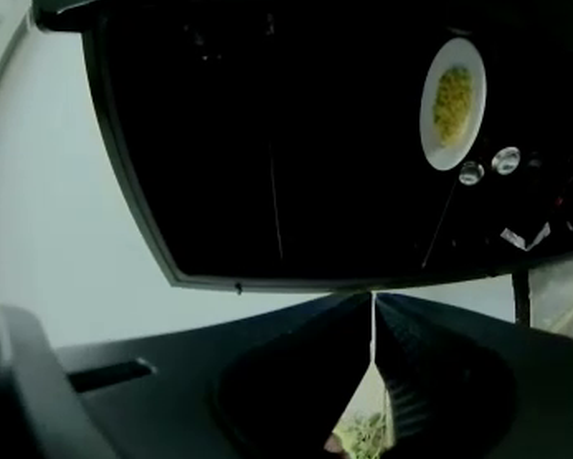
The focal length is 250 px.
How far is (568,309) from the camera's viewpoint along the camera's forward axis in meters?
0.427

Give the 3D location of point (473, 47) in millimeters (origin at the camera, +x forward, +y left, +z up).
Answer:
(142, -159, 165)

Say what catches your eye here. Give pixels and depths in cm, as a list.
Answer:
- plate (454,104): 19.3 cm

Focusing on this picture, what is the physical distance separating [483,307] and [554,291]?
10.90 inches

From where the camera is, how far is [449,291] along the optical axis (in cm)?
72.4

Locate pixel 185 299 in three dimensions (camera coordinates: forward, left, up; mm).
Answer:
(820, 317, -220)

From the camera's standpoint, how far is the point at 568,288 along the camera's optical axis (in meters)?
0.490

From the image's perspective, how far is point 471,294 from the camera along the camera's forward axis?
71.3 centimetres

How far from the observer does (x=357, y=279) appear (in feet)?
1.109

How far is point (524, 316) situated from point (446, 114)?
980mm

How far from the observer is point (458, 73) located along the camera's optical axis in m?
0.178

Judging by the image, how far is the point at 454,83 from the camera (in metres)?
0.187

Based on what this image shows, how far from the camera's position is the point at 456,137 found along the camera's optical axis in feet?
0.658
